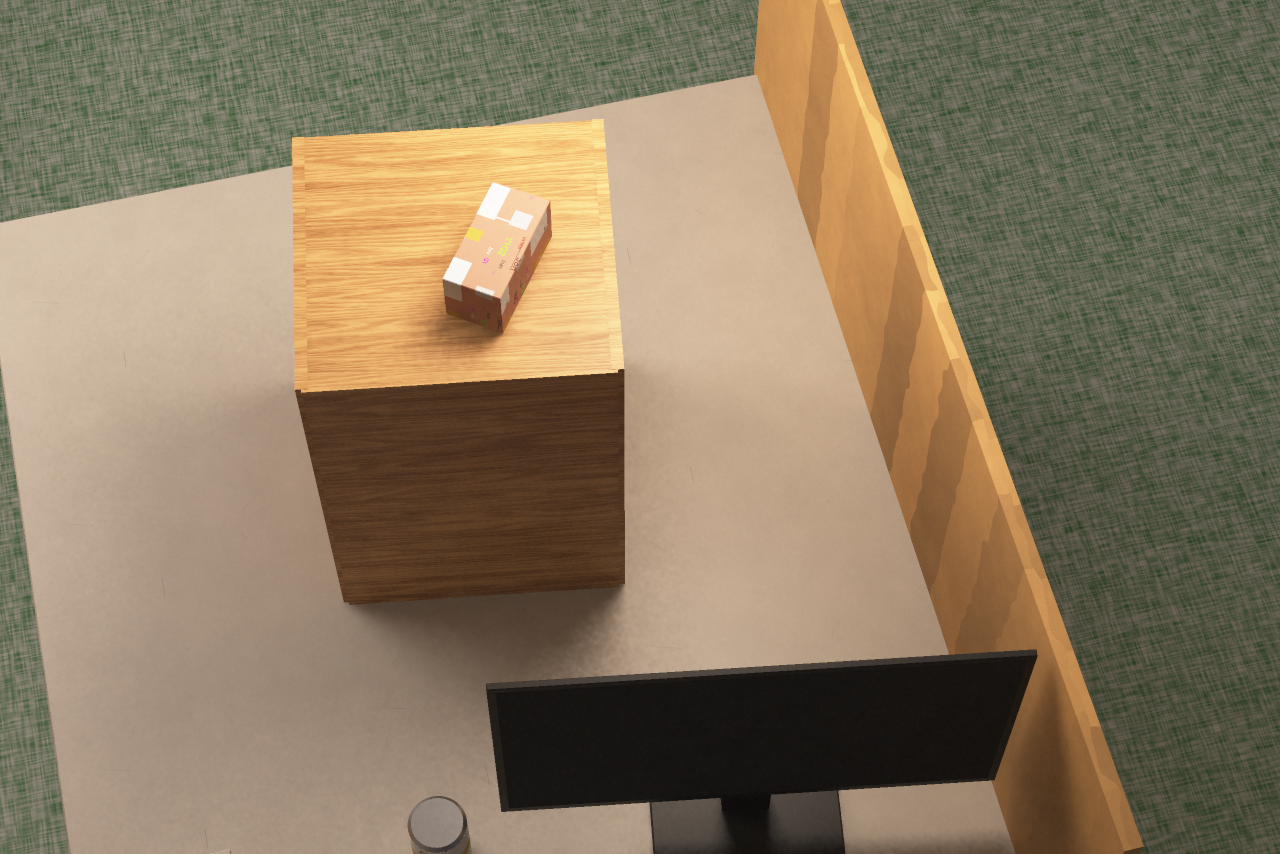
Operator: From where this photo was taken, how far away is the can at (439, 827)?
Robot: about 2.79 m
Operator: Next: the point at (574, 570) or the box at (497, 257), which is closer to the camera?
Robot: the box at (497, 257)
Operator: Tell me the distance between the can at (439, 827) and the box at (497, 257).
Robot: about 0.65 m
